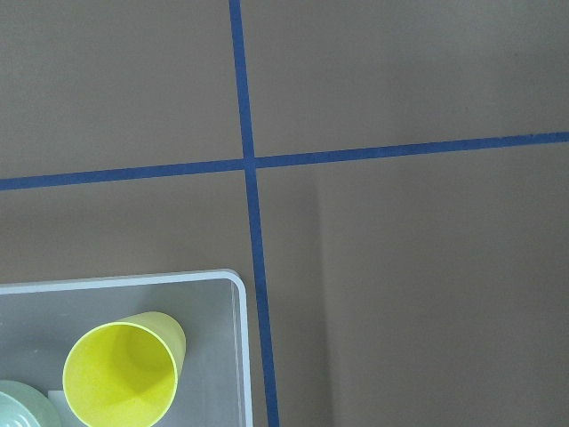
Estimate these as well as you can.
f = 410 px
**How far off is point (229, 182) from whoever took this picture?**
The camera is 0.371 m from point (229, 182).

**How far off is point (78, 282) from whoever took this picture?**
The camera is 0.350 m from point (78, 282).

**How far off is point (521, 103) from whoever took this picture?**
The camera is 0.385 m from point (521, 103).

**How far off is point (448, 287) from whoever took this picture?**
The camera is 0.380 m from point (448, 287).

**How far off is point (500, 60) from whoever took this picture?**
The camera is 0.384 m from point (500, 60).

